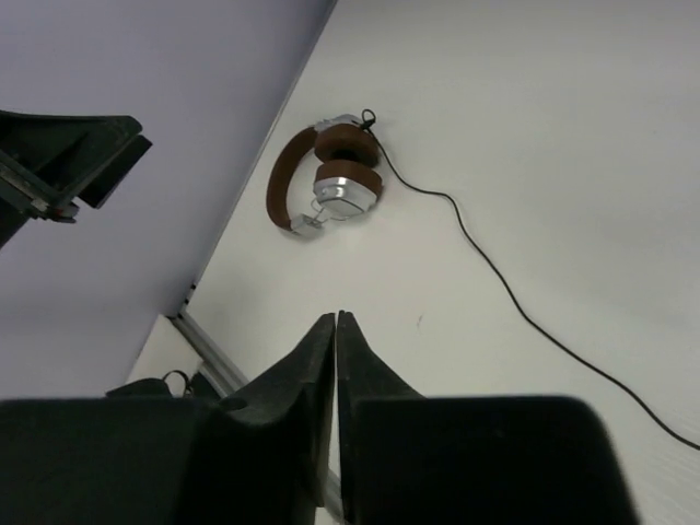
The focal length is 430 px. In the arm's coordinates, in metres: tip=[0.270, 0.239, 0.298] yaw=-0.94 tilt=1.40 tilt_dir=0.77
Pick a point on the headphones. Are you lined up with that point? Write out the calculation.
Headphones: pixel (348, 186)
Going straight down, the gripper lands at: (560, 411)
Error right in the image ≈ -0.157 m
Error up in the image ≈ 0.252 m
Image right, in the arm's axes = (cos(yaw), sin(yaw)) = (cos(-0.94), sin(-0.94)) = (0.590, -0.808)
Image up, in the arm's axes = (-sin(yaw), cos(yaw)) = (0.808, 0.590)
Move = error right × image right + error up × image up = -0.157 × (0.590, -0.808) + 0.252 × (0.808, 0.590) = (0.111, 0.276) m
Goal = tip + move = (0.270, 0.239) + (0.111, 0.276) = (0.381, 0.515) m
Distance to move = √(0.111² + 0.276²) = 0.297 m
Lined up (within 0.02 m)? 0.297 ≥ 0.02, so no
